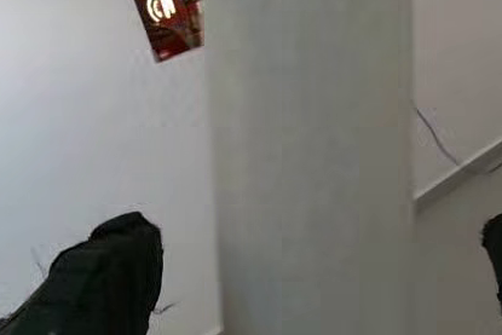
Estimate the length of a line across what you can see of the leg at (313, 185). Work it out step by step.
Actual size ≈ 3.6 cm
Edge pixels: (214, 185), (411, 185)
Size in pixels = 411 - 214 = 197 px
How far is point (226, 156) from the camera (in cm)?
8.8
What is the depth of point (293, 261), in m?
0.083
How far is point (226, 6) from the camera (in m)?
0.081
